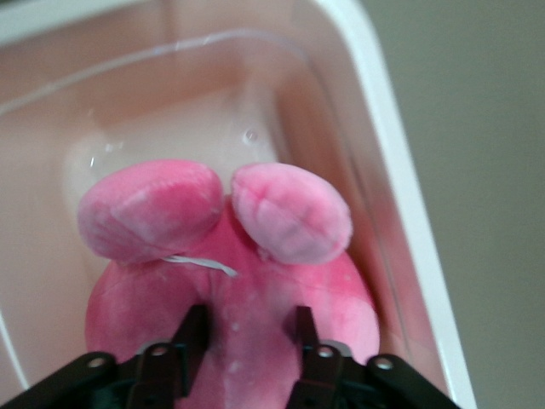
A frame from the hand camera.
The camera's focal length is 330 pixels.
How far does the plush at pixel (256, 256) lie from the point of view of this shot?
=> 16.2 centimetres
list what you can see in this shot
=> Pink plush toy, white-rimmed bin, black gripper fingers, grey surface
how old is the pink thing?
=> Can't tell its age from a photo
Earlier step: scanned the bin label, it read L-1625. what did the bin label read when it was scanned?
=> L-1625
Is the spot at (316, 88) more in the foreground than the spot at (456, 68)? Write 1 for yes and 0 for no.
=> 1
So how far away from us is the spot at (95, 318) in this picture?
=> 16.4 centimetres
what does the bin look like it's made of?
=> Plastic, by the look of it
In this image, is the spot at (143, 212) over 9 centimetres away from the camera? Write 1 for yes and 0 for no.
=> 1
